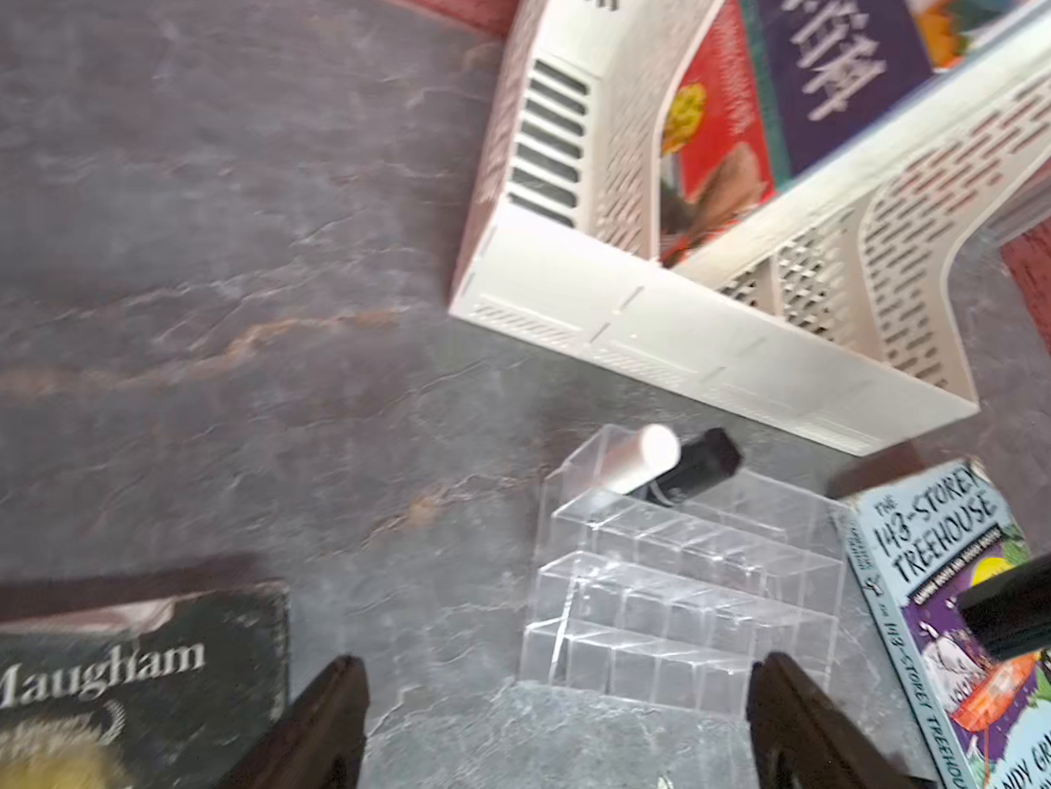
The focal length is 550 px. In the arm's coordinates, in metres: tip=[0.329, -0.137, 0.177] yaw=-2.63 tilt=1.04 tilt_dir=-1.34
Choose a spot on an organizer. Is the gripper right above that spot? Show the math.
Organizer: at (804, 344)
Going straight down, the gripper lands at: (390, 690)
Gap right in the image ≈ 0.185 m
Gap up in the image ≈ 0.156 m
Image right, in the arm's axes = (cos(yaw), sin(yaw)) = (cos(-2.63), sin(-2.63)) = (-0.872, -0.490)
Image up, in the arm's axes = (-sin(yaw), cos(yaw)) = (0.490, -0.872)
Move = gap right * image right + gap up * image up = 0.185 * (-0.872, -0.490) + 0.156 * (0.490, -0.872) = (-0.085, -0.227) m
Target = tip + move = (0.329, -0.137) + (-0.085, -0.227) = (0.244, -0.364) m
Distance to move = sqrt((-0.085)^2 + (-0.227)^2) = 0.242 m
Lined up (within 0.02 m)? 0.242 >= 0.02, so no
